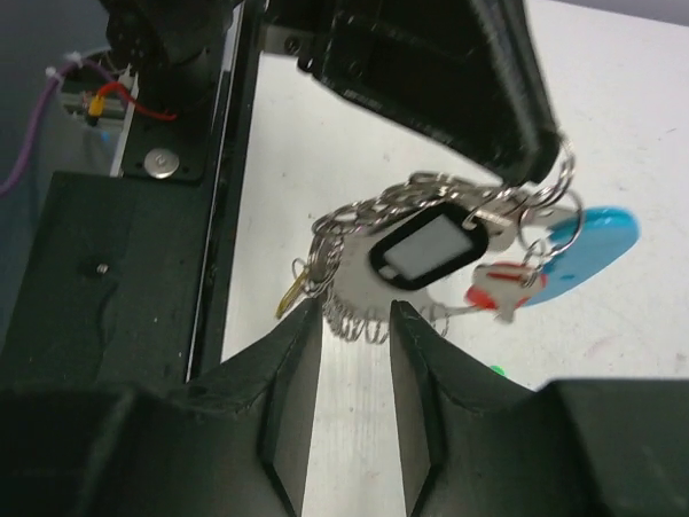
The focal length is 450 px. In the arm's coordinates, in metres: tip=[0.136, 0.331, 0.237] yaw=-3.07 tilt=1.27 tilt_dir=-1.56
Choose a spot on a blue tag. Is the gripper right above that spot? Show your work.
Blue tag: at (610, 232)
Spot straight below the gripper: (302, 388)
Error right in the picture ≈ 0.078 m
Error up in the picture ≈ 0.021 m
Picture right, in the arm's axes = (cos(yaw), sin(yaw)) = (cos(-3.07), sin(-3.07)) = (-0.997, -0.072)
Picture up, in the arm's axes = (-sin(yaw), cos(yaw)) = (0.072, -0.997)
Move = error right * picture right + error up * picture up = 0.078 * (-0.997, -0.072) + 0.021 * (0.072, -0.997) = (-0.076, -0.027) m
Target = tip + move = (0.136, 0.331) + (-0.076, -0.027) = (0.060, 0.304) m
Length of the move = sqrt((-0.076)^2 + (-0.027)^2) = 0.081 m
Lined up (within 0.02 m)? 0.081 >= 0.02, so no
